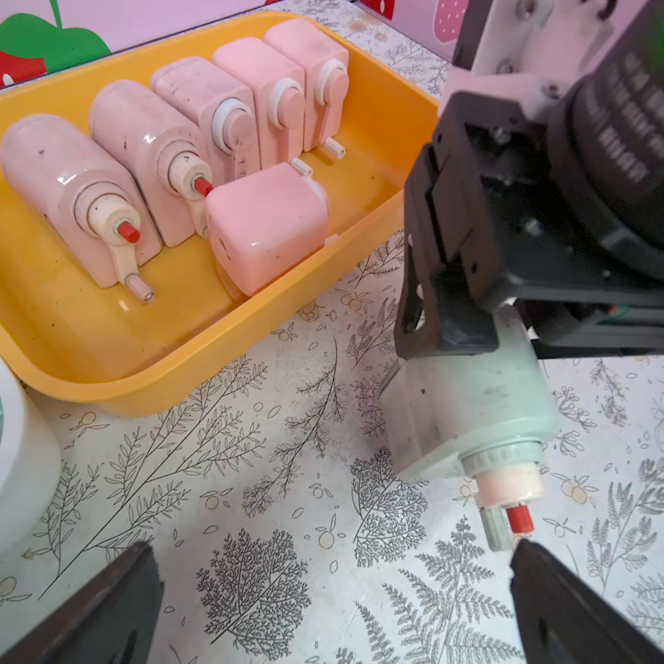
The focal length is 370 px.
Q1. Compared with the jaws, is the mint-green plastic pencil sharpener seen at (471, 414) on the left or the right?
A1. right

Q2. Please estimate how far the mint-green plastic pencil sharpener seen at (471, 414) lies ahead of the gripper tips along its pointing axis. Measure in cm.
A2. 4.2

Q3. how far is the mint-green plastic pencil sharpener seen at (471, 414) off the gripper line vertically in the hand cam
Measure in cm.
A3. 0.9 up

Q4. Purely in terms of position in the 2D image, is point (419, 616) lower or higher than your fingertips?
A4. lower

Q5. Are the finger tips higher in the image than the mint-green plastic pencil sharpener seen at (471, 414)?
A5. no

